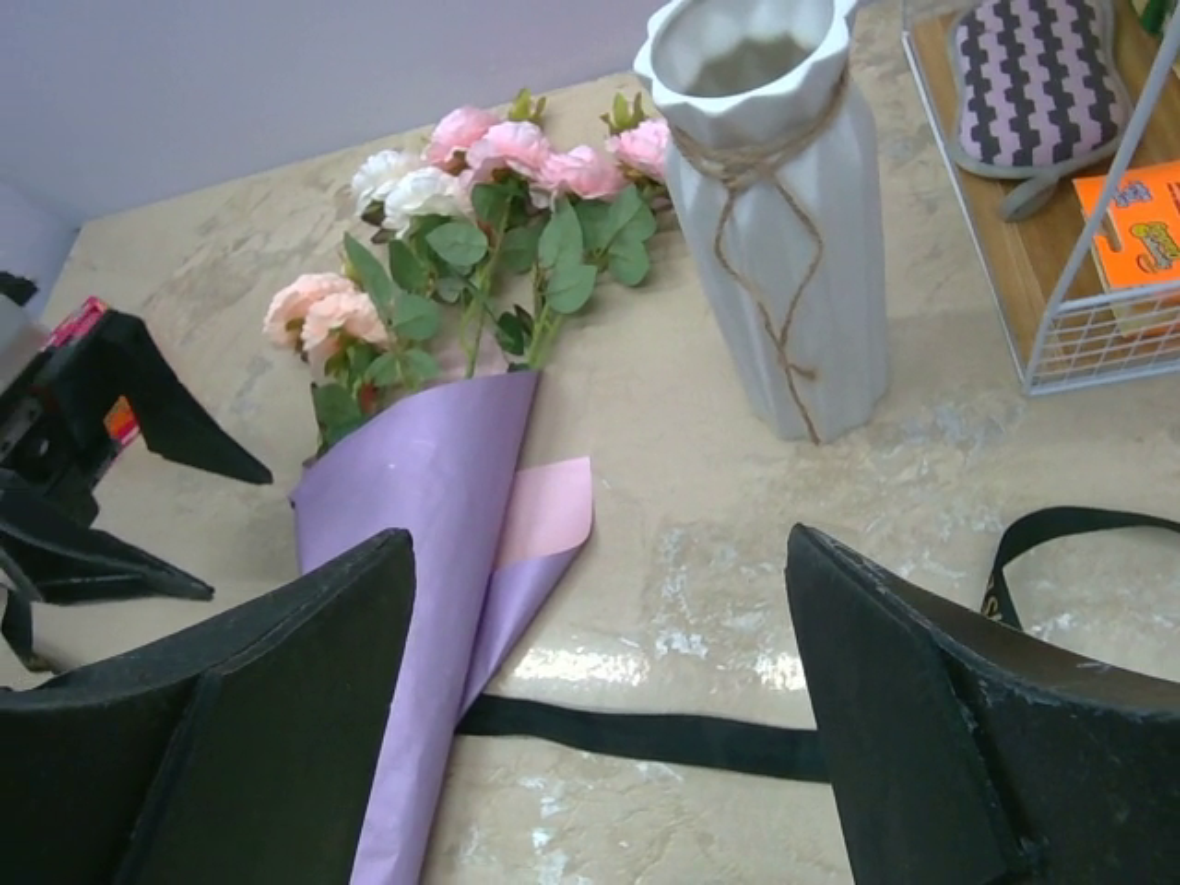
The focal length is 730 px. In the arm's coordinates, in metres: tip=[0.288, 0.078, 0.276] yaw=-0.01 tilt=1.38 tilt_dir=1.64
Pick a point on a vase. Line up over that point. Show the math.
Vase: pixel (771, 152)
Going straight down, the gripper lands at: (791, 719)
Offset right in the picture ~ 0.044 m (measured in the arm's xy plane; from this camera angle, the point appears left of the landing spot)
Offset up in the picture ~ 0.144 m
Picture right, in the arm's axes = (cos(yaw), sin(yaw)) = (cos(-0.01), sin(-0.01)) = (1.000, -0.010)
Picture up, in the arm's axes = (-sin(yaw), cos(yaw)) = (0.010, 1.000)
Move = offset right * picture right + offset up * picture up = 0.044 * (1.000, -0.010) + 0.144 * (0.010, 1.000) = (0.045, 0.144) m
Target = tip + move = (0.288, 0.078) + (0.045, 0.144) = (0.333, 0.222) m
Distance to move = sqrt(0.045**2 + 0.144**2) = 0.151 m
Already lined up (within 0.02 m)? 0.151 >= 0.02, so no
